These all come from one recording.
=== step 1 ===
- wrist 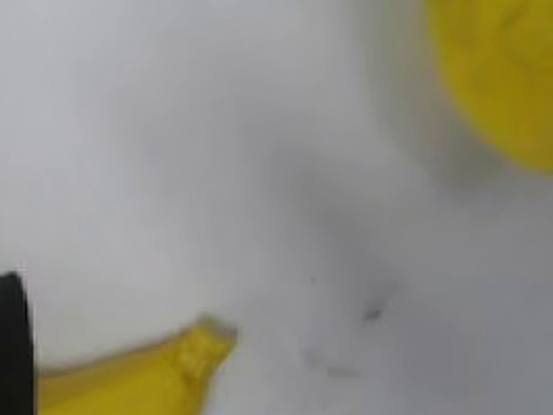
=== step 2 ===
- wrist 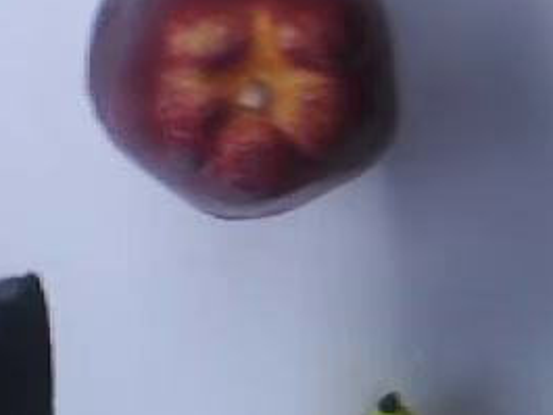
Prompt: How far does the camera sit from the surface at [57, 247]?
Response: 28 cm

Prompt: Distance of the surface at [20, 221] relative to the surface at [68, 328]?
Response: 3 cm

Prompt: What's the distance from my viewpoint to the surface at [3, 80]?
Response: 27 cm

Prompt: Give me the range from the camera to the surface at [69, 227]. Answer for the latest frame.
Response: 28 cm

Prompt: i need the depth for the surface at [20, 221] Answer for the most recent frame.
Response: 28 cm

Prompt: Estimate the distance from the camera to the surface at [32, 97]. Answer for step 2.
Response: 27 cm

